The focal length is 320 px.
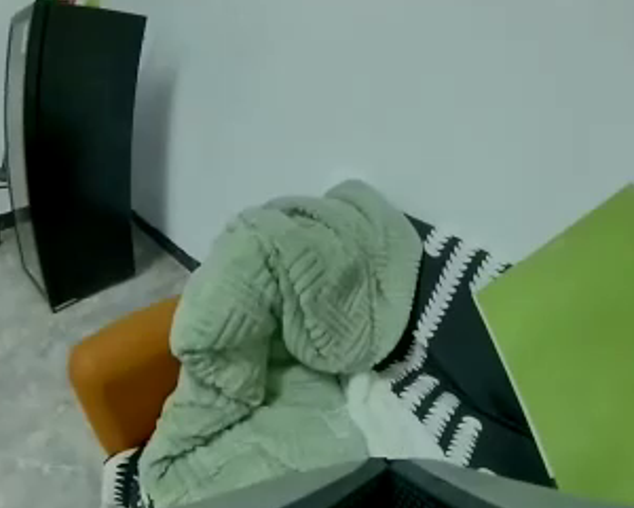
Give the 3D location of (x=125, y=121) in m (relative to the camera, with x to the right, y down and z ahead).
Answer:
(-0.732, -0.508, 1.156)

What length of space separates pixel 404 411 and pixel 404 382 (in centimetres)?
10.2

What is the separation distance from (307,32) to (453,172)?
581 millimetres

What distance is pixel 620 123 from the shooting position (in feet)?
1.331

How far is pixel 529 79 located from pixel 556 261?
53.1 centimetres

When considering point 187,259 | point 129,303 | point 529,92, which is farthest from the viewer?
point 187,259

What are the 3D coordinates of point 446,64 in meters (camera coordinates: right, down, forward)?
(0.257, -0.416, 0.610)

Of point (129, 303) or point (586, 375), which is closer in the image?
point (586, 375)

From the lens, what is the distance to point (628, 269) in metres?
0.140

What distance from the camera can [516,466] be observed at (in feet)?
1.410

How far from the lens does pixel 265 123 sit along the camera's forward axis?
100.5 cm

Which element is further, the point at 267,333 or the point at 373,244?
the point at 373,244

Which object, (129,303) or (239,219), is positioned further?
(129,303)

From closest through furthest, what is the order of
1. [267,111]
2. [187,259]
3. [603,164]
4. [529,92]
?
[603,164], [529,92], [267,111], [187,259]

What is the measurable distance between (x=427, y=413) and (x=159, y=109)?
1.675m

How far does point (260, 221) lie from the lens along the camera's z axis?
504 millimetres

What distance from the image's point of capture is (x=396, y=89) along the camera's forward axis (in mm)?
698

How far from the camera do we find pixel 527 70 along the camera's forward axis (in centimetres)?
50.4

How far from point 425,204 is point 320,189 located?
317 millimetres

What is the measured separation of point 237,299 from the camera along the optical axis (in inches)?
16.24

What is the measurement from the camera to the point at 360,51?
29.18 inches

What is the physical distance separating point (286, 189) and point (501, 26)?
700 millimetres

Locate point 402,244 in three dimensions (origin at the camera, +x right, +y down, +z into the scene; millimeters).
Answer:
(170, -22, 625)
